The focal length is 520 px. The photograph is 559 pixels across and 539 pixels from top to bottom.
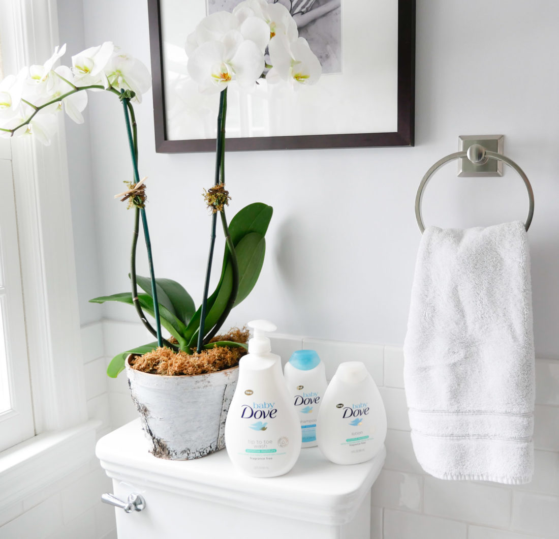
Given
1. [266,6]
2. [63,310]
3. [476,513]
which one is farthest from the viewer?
[63,310]

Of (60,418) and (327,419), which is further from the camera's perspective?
(60,418)

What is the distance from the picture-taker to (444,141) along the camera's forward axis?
0.91m

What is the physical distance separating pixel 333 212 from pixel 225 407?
41 cm

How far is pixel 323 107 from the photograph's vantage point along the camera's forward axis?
3.17 ft

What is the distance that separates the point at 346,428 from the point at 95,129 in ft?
2.88

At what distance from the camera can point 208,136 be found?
3.49ft

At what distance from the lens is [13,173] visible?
107 cm

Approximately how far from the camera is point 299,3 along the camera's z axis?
0.95m

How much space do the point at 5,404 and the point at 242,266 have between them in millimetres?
594

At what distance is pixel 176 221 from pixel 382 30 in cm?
57

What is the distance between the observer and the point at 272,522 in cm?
85

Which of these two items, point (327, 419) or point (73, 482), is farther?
point (73, 482)

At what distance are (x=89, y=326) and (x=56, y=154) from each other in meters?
0.40

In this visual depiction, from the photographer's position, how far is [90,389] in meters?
1.25

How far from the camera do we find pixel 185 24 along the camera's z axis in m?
1.05

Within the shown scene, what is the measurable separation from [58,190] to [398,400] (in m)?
0.84

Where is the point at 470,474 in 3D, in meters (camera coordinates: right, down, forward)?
(0.29, 0.31, 0.80)

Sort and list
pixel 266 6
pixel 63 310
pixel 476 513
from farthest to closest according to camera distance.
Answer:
pixel 63 310
pixel 476 513
pixel 266 6

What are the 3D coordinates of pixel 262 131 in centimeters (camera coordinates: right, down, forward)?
(-3, -27, 102)

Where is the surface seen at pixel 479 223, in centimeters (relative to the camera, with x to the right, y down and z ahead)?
(35, -8, 91)

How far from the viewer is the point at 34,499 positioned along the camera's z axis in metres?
1.09

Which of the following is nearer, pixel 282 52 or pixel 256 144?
pixel 282 52
